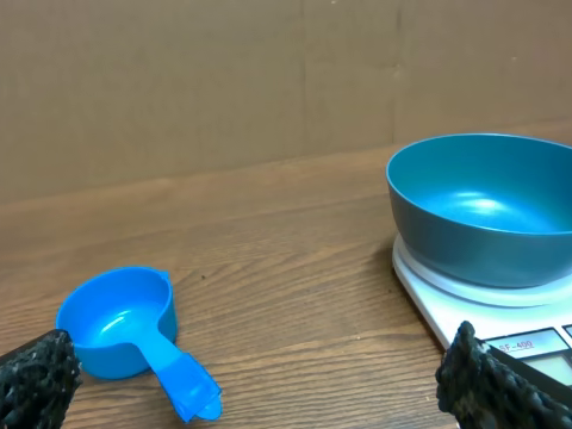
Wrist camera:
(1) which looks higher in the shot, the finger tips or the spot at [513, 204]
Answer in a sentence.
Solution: The spot at [513, 204] is higher in the shot.
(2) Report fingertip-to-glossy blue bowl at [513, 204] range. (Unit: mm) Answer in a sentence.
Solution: The Euclidean distance from the gripper fingertips to the glossy blue bowl at [513, 204] is 349 mm.
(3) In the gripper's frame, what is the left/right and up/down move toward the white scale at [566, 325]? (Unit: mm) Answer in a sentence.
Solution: Aligning the claw with the white scale at [566, 325] in the end effector's frame takes 210 mm to the right and 115 mm down.
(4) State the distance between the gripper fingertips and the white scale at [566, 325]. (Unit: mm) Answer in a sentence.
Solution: The distance separating the white scale from the fingertips is 275 mm.
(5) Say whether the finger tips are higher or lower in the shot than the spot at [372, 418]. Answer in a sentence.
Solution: In the shot, the finger tips appear higher than the spot at [372, 418].
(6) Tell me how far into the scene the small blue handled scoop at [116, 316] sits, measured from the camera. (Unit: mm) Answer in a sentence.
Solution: The z-distance from the camera to the small blue handled scoop at [116, 316] is 335 mm.
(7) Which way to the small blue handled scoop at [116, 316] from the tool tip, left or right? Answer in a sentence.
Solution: Relative to my fingers, the small blue handled scoop at [116, 316] is on my left.
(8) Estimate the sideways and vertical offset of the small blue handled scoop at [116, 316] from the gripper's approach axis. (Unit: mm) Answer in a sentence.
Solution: To center the small blue handled scoop at [116, 316] on the tool axis, the gripper moves 131 mm to the left and 154 mm down.
